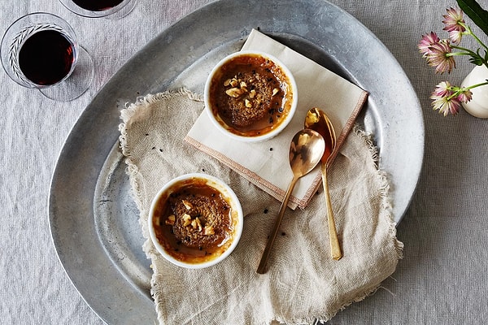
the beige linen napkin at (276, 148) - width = 5.1 inches.
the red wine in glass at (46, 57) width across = 2.1 inches.
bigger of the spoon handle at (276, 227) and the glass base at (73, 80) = The spoon handle.
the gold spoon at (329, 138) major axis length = 5.6 inches.
